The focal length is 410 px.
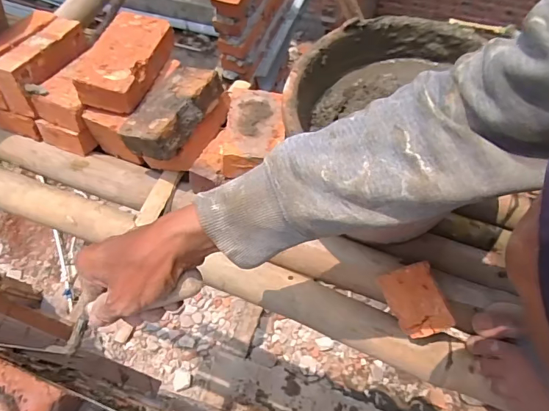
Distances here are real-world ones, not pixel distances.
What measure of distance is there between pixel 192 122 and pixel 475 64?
38.4 cm

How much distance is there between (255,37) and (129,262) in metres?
1.15

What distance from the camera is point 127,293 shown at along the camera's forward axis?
1.087ft

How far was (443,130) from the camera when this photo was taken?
26.5 cm

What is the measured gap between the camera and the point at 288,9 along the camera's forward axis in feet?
4.94

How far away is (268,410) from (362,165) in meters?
2.76

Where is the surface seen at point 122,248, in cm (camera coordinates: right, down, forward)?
(-12.4, 3.5, 33.7)

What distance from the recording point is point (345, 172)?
0.932 ft

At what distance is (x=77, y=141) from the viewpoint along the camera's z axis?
2.033 feet

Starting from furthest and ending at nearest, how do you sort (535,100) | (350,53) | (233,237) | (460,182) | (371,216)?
1. (350,53)
2. (233,237)
3. (371,216)
4. (460,182)
5. (535,100)

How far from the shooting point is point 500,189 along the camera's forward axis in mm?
255

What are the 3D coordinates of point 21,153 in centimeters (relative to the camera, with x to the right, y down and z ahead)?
(-40.1, -8.3, 65.9)

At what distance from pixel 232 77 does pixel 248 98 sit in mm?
782

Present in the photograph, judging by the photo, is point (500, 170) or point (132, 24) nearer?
point (500, 170)

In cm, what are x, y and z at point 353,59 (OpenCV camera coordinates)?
(10.2, -18.9, 53.6)

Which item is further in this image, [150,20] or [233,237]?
[150,20]

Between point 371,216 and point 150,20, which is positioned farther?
point 150,20

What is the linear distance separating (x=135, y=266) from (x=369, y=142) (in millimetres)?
201

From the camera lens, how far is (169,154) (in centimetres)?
54.2

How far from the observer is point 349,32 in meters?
0.51

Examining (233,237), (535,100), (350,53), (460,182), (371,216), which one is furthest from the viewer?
(350,53)

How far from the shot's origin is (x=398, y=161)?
0.28 meters

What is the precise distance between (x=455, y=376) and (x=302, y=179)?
0.36 meters
